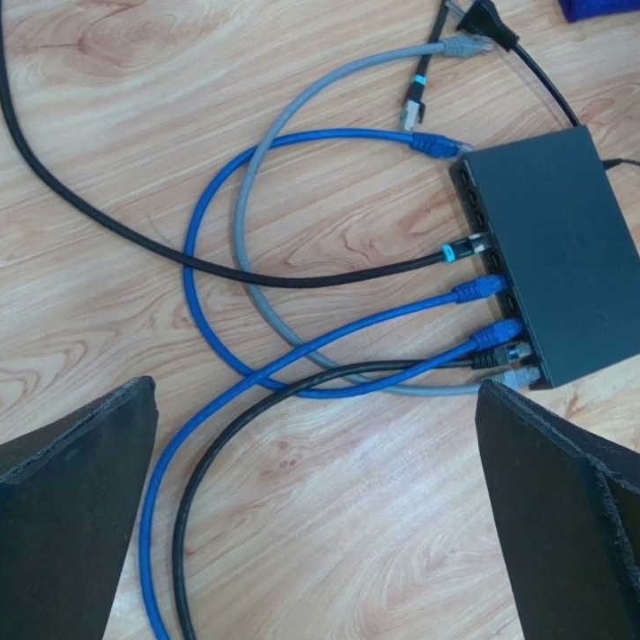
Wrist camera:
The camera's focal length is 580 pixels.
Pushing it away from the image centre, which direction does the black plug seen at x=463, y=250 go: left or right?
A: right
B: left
A
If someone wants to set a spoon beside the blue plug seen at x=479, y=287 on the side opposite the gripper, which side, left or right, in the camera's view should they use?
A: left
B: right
B
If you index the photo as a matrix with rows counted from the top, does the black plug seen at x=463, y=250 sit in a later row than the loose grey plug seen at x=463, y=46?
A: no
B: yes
B
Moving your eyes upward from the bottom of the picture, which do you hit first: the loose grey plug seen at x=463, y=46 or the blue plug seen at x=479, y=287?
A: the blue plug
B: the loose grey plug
A
